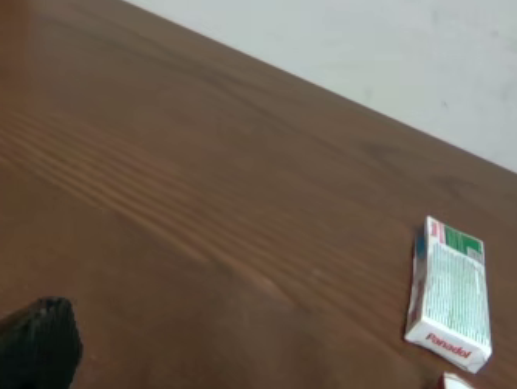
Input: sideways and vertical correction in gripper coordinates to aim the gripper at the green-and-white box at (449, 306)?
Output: right: 0.095 m, then down: 0.167 m
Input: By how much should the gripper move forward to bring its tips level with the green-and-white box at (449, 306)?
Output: about 0.176 m
